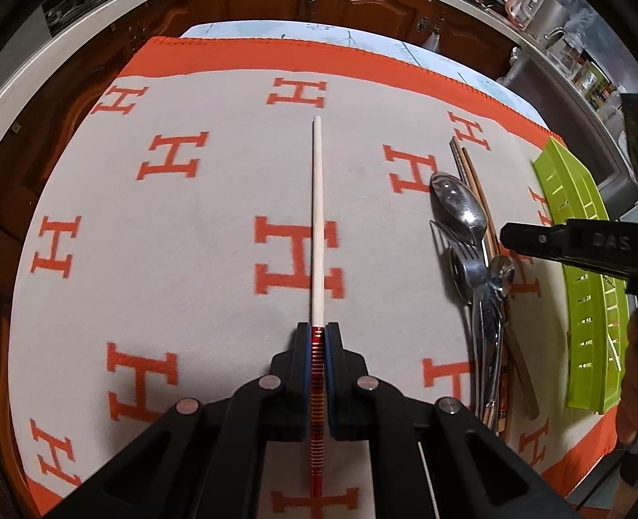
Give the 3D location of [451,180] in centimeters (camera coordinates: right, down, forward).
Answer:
(10.1, -6.0, 17.7)

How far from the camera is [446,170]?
0.616ft

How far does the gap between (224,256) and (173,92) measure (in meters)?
0.18

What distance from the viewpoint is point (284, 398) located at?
0.07 metres

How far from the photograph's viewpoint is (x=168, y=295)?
123mm

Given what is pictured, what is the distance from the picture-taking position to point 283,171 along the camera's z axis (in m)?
0.16

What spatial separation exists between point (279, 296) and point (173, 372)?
0.07 m

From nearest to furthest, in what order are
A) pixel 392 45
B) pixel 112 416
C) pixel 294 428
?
pixel 294 428 < pixel 112 416 < pixel 392 45

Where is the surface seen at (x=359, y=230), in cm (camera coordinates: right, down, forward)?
(2.4, -1.7, 15.4)

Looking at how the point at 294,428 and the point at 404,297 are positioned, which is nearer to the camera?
the point at 294,428

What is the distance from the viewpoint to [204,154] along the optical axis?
0.517ft

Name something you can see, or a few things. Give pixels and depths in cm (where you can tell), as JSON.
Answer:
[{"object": "tray", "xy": [588, 284]}, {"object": "beige cloth", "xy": [184, 241], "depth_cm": 13.5}, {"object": "cream chopstick", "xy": [318, 214], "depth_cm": 15.2}]

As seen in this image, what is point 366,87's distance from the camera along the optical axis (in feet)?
0.70

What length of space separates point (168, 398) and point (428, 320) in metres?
0.15

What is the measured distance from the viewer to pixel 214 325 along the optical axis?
122 mm

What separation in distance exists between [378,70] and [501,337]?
0.28m

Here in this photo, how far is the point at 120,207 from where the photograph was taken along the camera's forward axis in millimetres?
135

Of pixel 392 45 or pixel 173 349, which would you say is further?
pixel 392 45
